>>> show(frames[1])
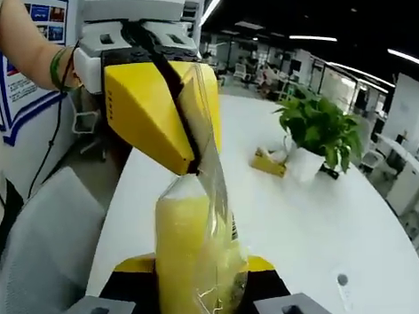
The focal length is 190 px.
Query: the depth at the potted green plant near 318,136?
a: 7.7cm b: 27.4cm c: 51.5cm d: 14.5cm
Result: c
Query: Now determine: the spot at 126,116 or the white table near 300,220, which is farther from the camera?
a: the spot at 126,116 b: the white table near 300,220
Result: b
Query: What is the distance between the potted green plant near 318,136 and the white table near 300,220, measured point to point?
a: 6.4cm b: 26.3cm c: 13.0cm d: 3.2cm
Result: b
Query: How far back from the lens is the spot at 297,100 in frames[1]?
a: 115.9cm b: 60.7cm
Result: b
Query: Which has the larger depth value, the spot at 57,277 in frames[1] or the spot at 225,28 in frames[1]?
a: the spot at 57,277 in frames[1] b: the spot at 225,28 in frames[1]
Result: b
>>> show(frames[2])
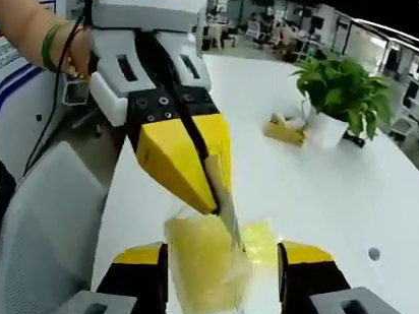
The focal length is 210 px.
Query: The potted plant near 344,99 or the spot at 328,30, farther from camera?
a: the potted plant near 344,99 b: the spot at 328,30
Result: b
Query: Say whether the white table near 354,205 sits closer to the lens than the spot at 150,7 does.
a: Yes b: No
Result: b
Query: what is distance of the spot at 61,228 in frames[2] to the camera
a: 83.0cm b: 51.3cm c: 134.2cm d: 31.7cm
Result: d
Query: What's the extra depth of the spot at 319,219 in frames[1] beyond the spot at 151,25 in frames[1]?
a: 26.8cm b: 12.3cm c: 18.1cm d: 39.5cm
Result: d
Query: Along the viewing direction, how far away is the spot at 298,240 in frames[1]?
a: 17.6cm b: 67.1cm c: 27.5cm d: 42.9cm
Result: d
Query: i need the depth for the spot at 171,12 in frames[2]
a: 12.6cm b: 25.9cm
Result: a
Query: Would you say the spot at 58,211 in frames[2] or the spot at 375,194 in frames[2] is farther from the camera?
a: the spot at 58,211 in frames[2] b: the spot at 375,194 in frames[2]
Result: b
